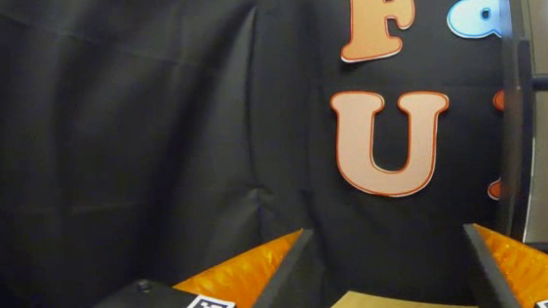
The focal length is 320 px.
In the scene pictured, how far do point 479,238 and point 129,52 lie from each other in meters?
0.679

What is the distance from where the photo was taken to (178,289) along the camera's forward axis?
102 mm

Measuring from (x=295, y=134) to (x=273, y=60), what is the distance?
254 millimetres

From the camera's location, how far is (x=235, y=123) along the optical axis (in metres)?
0.898

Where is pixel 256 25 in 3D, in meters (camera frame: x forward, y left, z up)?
(0.914, 0.075, 0.445)

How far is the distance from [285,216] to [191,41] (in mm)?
612

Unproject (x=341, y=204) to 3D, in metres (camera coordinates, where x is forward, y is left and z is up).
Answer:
(0.886, -0.187, -0.168)

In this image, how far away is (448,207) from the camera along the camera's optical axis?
691 mm

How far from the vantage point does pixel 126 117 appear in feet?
2.011

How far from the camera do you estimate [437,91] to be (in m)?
0.658

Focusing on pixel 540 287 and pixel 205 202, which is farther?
pixel 205 202

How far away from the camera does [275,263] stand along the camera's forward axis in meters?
0.131

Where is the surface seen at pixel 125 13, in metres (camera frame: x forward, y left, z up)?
(0.550, 0.342, 0.293)

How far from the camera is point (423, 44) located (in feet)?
2.163

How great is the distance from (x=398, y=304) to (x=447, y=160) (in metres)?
0.546

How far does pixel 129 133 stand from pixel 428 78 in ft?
2.327

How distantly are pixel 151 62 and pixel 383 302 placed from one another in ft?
3.148

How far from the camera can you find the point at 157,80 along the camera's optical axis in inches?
26.30

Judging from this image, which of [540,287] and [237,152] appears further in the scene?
[237,152]

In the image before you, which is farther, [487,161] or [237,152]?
[237,152]

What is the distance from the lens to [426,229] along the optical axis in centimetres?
73.8

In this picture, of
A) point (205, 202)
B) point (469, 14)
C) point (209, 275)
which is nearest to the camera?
point (209, 275)

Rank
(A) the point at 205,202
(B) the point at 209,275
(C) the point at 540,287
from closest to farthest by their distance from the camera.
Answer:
1. (C) the point at 540,287
2. (B) the point at 209,275
3. (A) the point at 205,202
